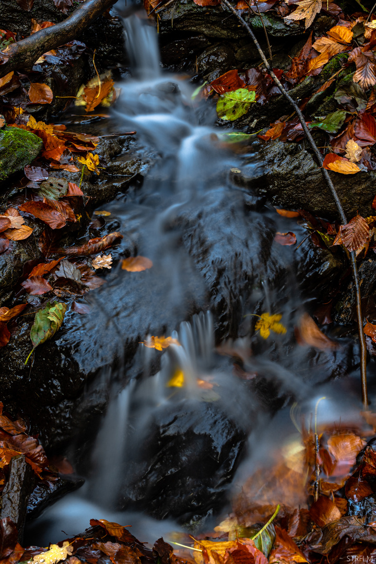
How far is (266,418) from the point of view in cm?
251

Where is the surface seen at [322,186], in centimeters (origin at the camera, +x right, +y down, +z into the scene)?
(119, -85, 311)

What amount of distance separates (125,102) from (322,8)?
8.06 ft

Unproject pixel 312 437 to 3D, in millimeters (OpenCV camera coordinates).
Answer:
(836, 1051, 2361)

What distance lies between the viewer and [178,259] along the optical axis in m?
3.03

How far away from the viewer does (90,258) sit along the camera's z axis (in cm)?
281

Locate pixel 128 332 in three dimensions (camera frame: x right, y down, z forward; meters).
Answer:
(-0.42, 0.36, 2.48)

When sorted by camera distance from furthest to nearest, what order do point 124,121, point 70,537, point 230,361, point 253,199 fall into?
point 124,121 → point 253,199 → point 230,361 → point 70,537

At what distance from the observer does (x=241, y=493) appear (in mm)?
2205

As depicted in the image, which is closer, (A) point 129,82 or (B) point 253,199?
(B) point 253,199

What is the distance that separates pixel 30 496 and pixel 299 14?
5.04 metres

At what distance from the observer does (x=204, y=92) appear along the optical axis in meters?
4.50

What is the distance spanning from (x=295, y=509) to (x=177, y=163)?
10.6ft

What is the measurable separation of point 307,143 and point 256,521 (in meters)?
3.01

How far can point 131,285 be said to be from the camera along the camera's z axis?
2771mm

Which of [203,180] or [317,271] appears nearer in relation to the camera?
[317,271]

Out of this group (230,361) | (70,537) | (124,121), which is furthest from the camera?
(124,121)

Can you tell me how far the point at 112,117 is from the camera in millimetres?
4199

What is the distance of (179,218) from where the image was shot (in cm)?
328

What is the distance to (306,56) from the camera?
3.78 meters

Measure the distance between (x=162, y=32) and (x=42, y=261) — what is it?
3.74 meters

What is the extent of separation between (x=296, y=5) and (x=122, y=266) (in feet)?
11.9

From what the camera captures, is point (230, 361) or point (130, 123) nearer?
point (230, 361)
